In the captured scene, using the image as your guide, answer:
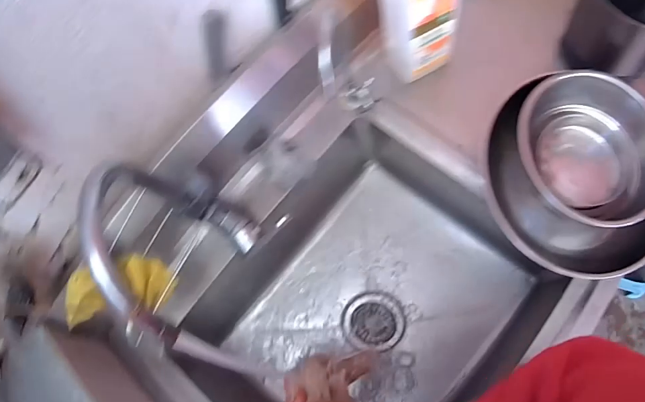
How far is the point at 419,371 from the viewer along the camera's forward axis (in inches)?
27.66

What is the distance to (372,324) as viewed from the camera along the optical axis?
29.75 inches

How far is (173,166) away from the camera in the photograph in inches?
20.90

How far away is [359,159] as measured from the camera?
2.474ft

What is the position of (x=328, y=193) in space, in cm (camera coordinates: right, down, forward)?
(1.2, -1.3, 76.3)

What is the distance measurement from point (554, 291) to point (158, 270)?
26.05 inches

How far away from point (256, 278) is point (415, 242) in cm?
32.1

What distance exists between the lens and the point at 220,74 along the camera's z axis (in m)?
0.527

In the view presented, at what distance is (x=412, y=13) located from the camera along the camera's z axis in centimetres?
48.4

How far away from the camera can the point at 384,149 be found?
795 millimetres

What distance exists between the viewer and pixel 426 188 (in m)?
0.782

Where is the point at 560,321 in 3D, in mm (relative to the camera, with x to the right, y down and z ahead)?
(320, 186, 495)

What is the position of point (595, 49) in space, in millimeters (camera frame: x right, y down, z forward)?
(446, -242, 535)

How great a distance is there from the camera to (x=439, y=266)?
0.749 meters
